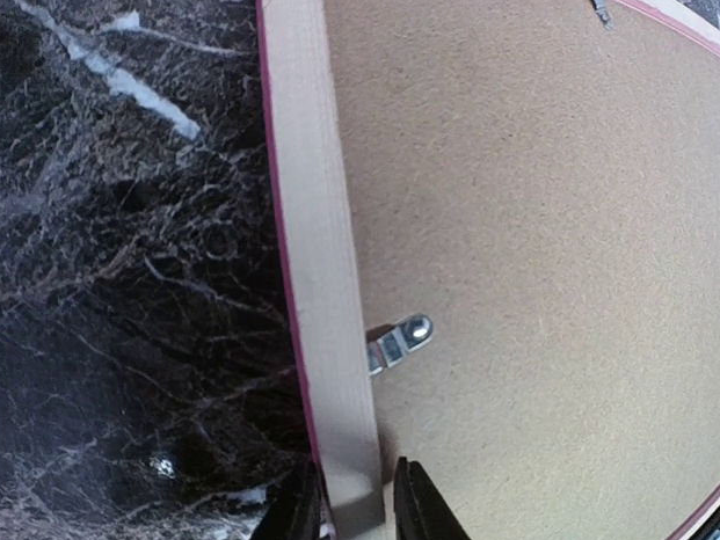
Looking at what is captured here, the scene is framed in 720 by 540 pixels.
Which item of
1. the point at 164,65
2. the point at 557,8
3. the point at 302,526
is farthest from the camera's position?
the point at 557,8

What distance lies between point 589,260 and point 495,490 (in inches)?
3.20

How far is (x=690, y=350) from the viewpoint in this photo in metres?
0.137

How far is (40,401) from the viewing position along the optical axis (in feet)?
0.266

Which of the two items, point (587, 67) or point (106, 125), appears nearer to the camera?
point (106, 125)

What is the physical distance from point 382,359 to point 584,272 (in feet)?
0.238

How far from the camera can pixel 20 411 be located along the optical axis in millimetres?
79

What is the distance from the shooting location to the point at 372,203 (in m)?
0.096

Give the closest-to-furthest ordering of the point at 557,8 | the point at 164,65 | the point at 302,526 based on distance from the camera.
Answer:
1. the point at 302,526
2. the point at 164,65
3. the point at 557,8

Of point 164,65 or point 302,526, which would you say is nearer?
point 302,526

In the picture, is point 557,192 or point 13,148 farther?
point 557,192

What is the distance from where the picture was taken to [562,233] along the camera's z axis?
112 mm

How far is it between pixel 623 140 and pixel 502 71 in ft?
0.181

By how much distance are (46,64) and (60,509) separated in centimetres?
13.2

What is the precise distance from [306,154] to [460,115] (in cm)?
4.7

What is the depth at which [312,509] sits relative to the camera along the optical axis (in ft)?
0.258

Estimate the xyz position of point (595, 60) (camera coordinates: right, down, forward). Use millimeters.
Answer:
(85, -75, 112)

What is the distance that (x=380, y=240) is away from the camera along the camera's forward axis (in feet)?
0.320

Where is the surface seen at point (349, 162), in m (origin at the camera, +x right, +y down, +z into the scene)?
(-0.002, -0.026, 0.095)

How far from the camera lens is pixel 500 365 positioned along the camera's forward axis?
0.108 metres

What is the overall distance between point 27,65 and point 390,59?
0.103 metres

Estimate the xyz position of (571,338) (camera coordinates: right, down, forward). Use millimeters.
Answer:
(68, 22, 115)

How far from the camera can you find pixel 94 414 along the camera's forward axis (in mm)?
86
